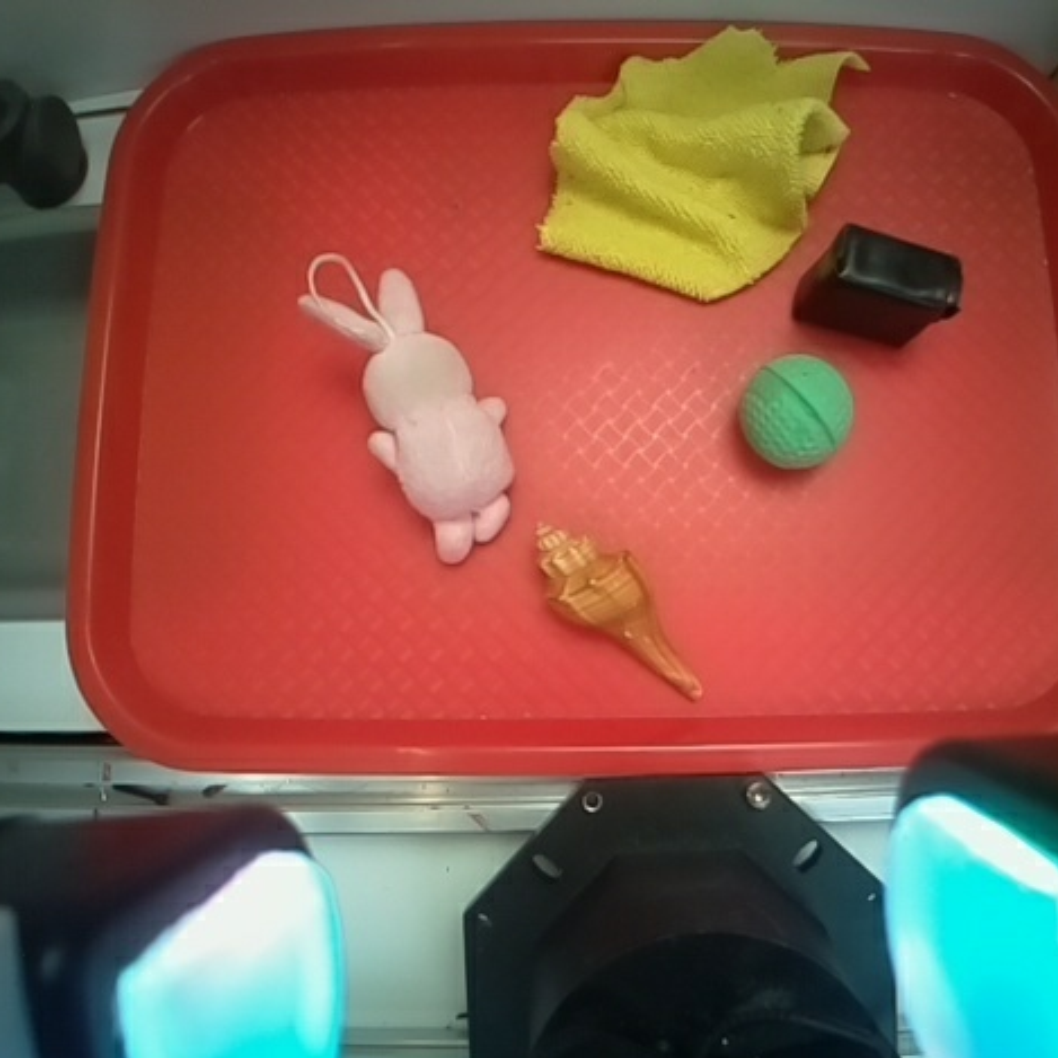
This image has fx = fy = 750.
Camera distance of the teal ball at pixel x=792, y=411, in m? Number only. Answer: 0.258
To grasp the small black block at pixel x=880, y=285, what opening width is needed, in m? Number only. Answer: 0.055
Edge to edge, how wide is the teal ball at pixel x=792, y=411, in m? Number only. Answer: 0.039
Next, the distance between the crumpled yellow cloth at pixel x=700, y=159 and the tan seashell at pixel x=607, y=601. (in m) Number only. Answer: 0.179
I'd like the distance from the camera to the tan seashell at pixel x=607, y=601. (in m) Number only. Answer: 0.264
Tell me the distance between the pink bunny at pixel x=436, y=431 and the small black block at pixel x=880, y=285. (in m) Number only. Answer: 0.164
